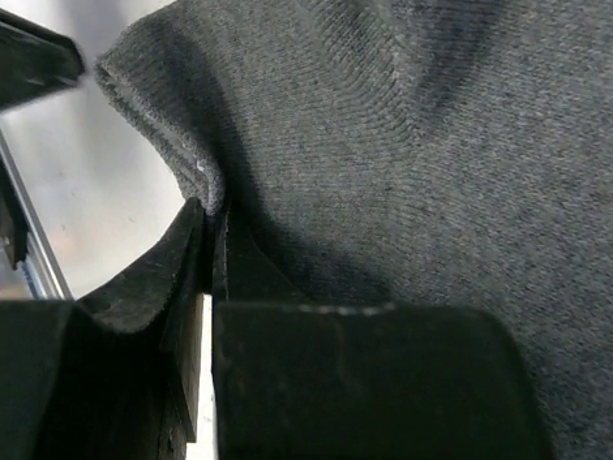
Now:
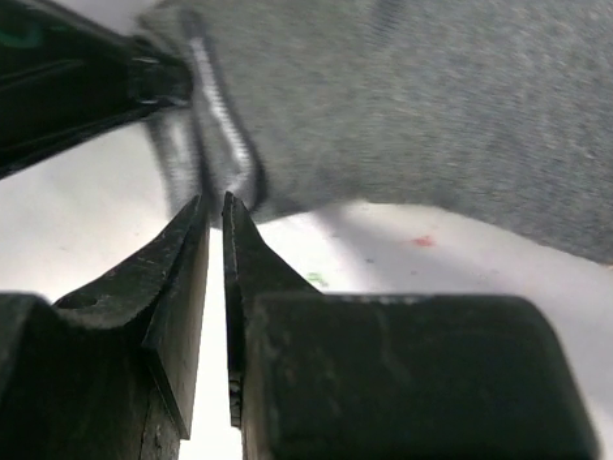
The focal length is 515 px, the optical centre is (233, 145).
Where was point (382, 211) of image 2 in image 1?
hidden
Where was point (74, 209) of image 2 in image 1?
[144, 193]
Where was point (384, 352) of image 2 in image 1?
on the gripper
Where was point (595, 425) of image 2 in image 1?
on the gripper
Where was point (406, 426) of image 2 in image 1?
on the gripper
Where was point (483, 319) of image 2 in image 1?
on the gripper
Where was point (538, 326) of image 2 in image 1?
on the gripper
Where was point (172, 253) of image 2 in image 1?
on the gripper
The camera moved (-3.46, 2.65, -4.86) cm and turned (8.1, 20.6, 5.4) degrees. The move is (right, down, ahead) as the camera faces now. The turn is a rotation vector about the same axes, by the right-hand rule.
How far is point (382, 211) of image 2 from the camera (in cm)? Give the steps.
In image 1: hidden, so can't triangulate
Estimated depth ≈ 15.4 cm
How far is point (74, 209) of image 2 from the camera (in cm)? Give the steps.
In image 1: (144, 193)
Lens distortion: small
Corrected for the turn = (144, 193) rotated by (-8.1, -20.6, -5.4) degrees = (-65, 301)
Parallax in x = -65 − 74 = -139 px
Pixels from centre = -65 − 233 = -298 px
Depth = (focal length × move right − pixels from centre × move ahead) ÷ parallax = (515 × (-3.46) − (-298) × (-4.86)) ÷ (-139) = (-1781.9 − 1448.28) ÷ (-139) = -3230.18 ÷ (-139) = 23.2 cm
